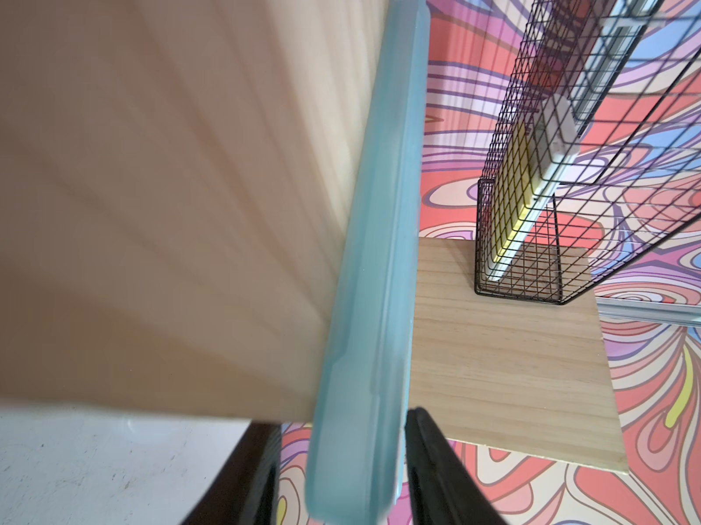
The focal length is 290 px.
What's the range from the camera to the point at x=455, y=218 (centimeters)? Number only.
52.3

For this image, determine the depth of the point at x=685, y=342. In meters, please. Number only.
0.630

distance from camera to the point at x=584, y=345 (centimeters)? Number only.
28.1

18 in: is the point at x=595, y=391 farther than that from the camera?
nope

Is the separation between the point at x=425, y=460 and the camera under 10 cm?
yep

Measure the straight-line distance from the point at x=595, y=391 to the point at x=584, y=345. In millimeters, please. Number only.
39

